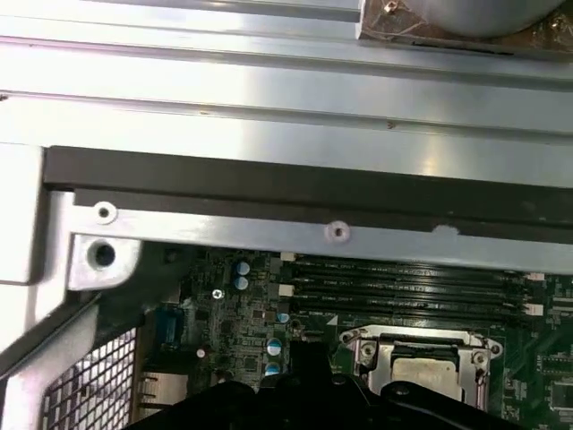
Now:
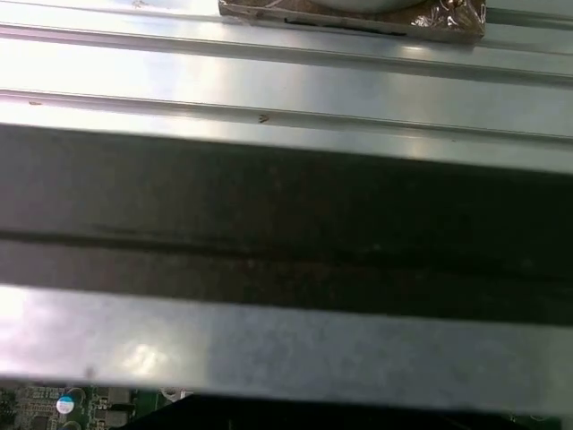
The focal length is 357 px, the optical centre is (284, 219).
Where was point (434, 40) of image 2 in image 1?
[535, 59]
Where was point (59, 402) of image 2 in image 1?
[269, 347]
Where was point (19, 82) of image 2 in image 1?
[197, 97]
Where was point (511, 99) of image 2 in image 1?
out of view
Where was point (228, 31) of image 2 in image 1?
[364, 52]
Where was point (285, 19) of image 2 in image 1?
[413, 42]
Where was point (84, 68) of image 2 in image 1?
[248, 84]
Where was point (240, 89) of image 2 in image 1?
[375, 101]
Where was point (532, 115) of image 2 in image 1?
out of view
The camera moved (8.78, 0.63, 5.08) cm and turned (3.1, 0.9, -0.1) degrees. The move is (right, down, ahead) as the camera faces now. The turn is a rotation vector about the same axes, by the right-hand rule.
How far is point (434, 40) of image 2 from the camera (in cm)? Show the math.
Same point in image 1: (535, 59)
Lens distortion: small
With the camera's turn undone = (535, 59) rotated by (-3.1, -0.9, 0.1) degrees = (522, 84)
Disparity in x = 522 - 434 = 88 px
Pixels from centre = 522 - 284 = 238 px
Depth = (focal length * move right - pixels from centre * move ahead) / disparity = (357 * 8.78 - 238 * 5.08) / 88 = (3134.46 - 1209.04) / 88 = 1925.42 / 88 = 21.9 cm
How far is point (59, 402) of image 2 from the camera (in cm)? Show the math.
Same point in image 1: (269, 347)
Lens distortion: small
With the camera's turn undone = (269, 347) rotated by (-3.1, -0.9, 0.1) degrees = (263, 369)
Disparity in x = 263 - 59 = 204 px
Pixels from centre = 263 - 284 = -21 px
Depth = (focal length * move right - pixels from centre * move ahead) / disparity = (357 * 8.78 - (-21) * 5.08) / 204 = (3134.46 - (-106.68)) / 204 = 3241.14 / 204 = 15.9 cm
